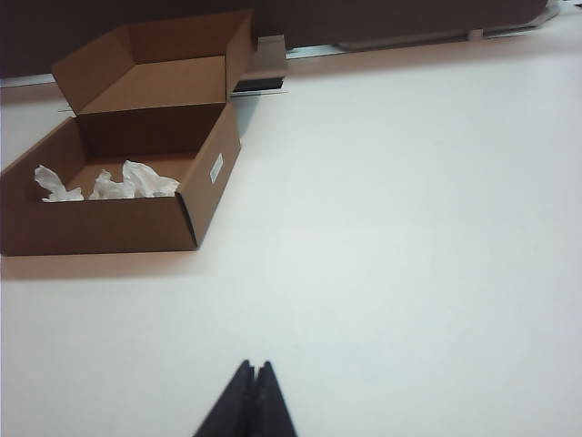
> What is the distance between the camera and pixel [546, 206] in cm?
Estimated at 35.8 centimeters.
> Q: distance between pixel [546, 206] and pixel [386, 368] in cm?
I get 21.4 centimeters.
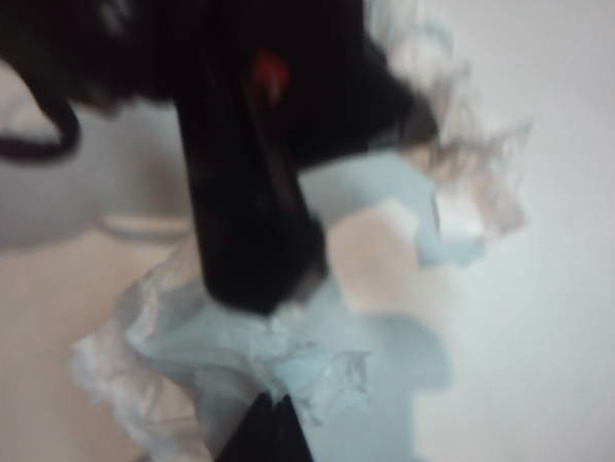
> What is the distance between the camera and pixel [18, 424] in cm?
Estimated at 19.7 centimeters.
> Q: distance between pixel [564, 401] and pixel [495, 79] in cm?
I get 16.2 centimeters.
